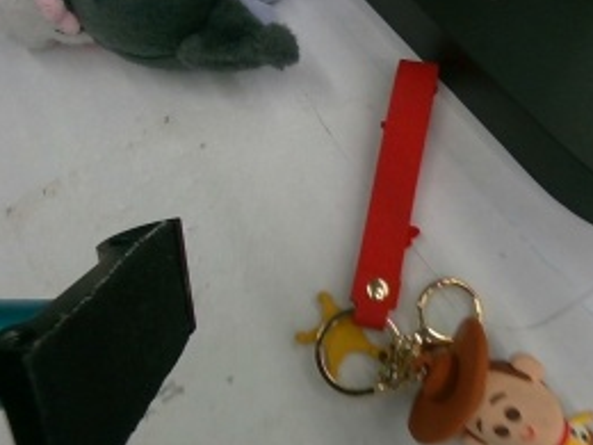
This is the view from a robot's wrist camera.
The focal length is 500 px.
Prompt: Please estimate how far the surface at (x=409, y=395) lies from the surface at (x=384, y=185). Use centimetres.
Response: Estimated: 7.4 centimetres.

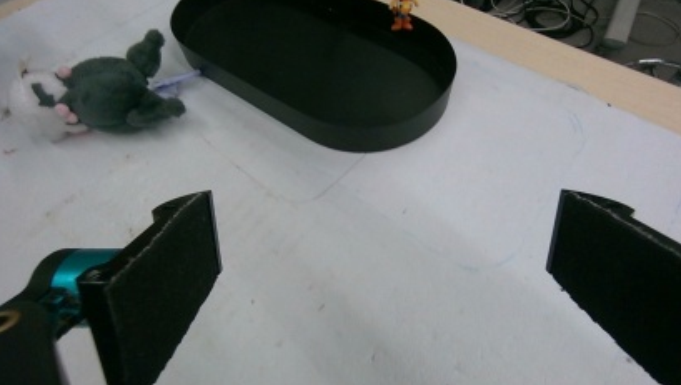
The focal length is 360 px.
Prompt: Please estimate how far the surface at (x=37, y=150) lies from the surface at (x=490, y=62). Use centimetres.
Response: Estimated: 41.2 centimetres.

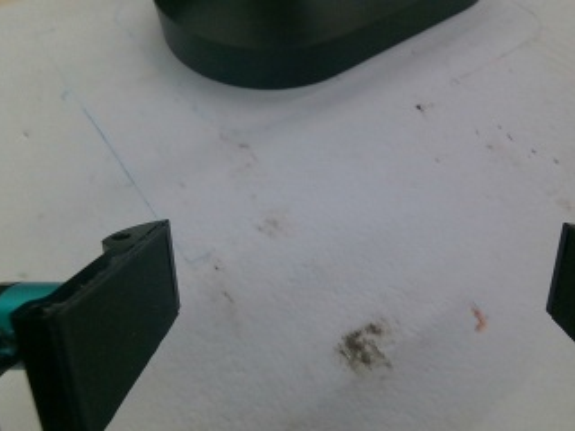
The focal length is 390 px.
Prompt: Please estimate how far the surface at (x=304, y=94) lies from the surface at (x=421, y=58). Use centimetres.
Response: Estimated: 9.5 centimetres.

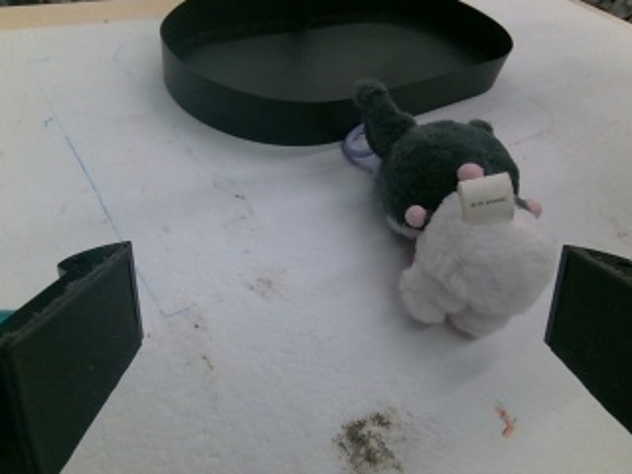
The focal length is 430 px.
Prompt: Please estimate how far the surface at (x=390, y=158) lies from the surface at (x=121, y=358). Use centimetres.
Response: Estimated: 15.9 centimetres.

